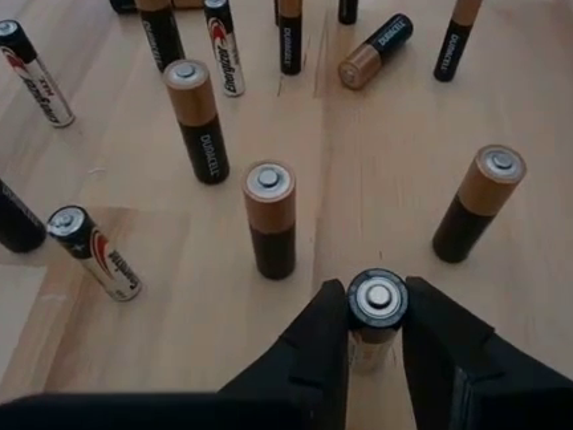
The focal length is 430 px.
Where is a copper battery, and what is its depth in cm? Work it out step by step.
Position in the image: (496, 174)
Edge pixels: (457, 191), (494, 216)
Apparent span = √((494 − 457)² + (216 − 191)²) = 45 px
True span ≈ 1.3 cm
Depth = focal length × true span / apparent span = 430 × 1.3 / 45 = 12.4 cm
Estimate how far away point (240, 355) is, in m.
0.138
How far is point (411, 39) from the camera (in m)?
0.227
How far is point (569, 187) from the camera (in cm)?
17.9
